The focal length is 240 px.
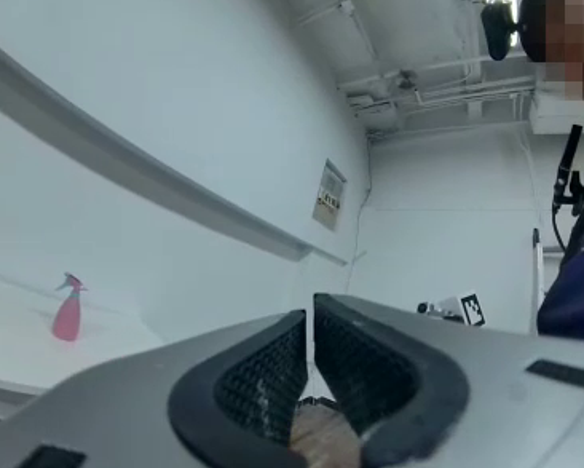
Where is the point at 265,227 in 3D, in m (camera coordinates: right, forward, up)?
(-0.193, 1.772, 0.044)

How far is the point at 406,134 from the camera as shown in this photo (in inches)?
102.54

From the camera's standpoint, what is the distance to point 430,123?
242.3 cm

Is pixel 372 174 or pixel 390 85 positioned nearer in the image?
pixel 390 85

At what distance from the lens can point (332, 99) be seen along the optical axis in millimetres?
2038

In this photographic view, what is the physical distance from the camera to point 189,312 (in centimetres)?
134.4

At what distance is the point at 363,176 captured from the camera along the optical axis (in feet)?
8.85

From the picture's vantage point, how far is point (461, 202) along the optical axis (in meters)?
2.09

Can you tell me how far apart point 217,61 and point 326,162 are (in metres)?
1.25

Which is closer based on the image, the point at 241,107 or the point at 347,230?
the point at 241,107

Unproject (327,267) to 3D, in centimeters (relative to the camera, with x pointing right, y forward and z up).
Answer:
(34.5, 236.1, -33.1)

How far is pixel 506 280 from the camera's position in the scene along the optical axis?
5.589ft

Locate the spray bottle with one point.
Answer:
(67, 312)

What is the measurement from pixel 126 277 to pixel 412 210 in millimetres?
2480

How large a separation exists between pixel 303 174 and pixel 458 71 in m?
1.84

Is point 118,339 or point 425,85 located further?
point 425,85

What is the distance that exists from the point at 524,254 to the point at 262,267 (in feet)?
7.40

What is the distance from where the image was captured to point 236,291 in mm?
1620
